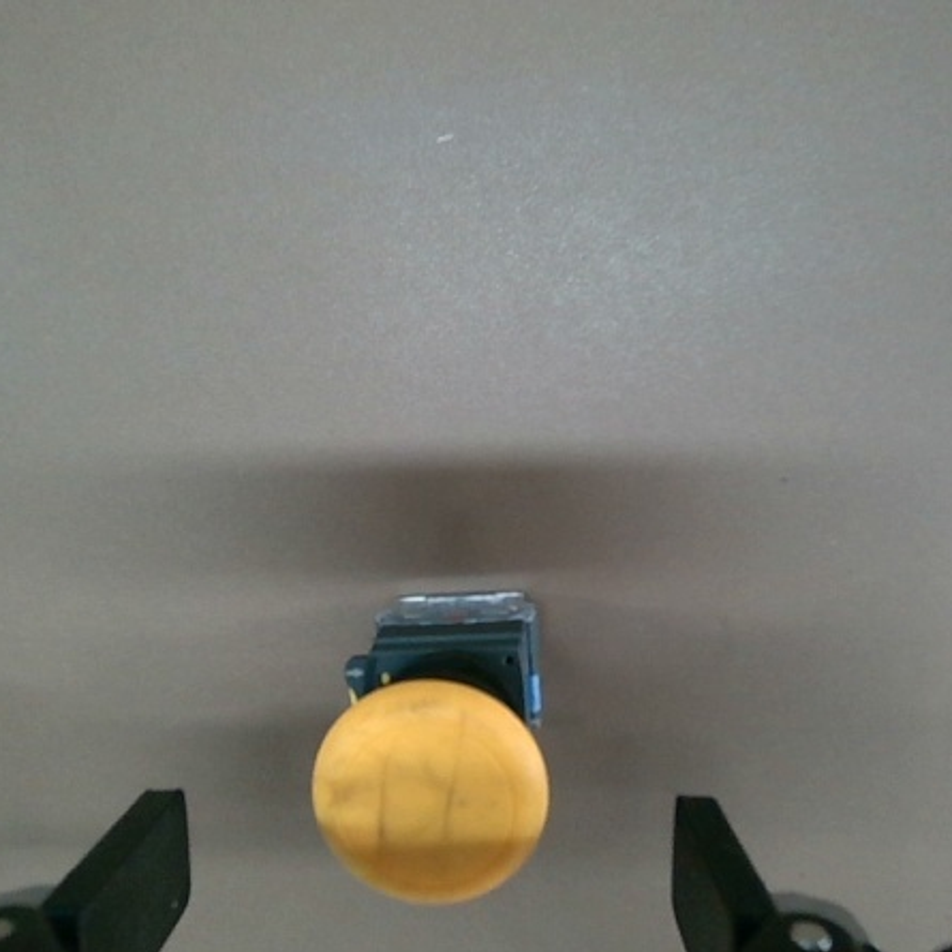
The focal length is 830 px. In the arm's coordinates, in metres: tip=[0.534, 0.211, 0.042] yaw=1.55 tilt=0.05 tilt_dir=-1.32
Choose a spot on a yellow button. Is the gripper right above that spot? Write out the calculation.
Yellow button: at (428, 779)
Going straight down, the gripper lands at: (438, 818)
Offset right in the image ~ 0.002 m
Offset up in the image ~ 0.021 m
Image right, in the arm's axes = (cos(yaw), sin(yaw)) = (cos(1.55), sin(1.55)) = (0.021, 1.000)
Image up, in the arm's axes = (-sin(yaw), cos(yaw)) = (-1.000, 0.021)
Move = offset right * image right + offset up * image up = 0.002 * (0.021, 1.000) + 0.021 * (-1.000, 0.021) = (-0.021, 0.002) m
Goal = tip + move = (0.534, 0.211) + (-0.021, 0.002) = (0.513, 0.213) m
Distance to move = sqrt((-0.021)**2 + 0.002**2) = 0.021 m
Lined up (within 0.02 m)? 0.021 >= 0.02, so no
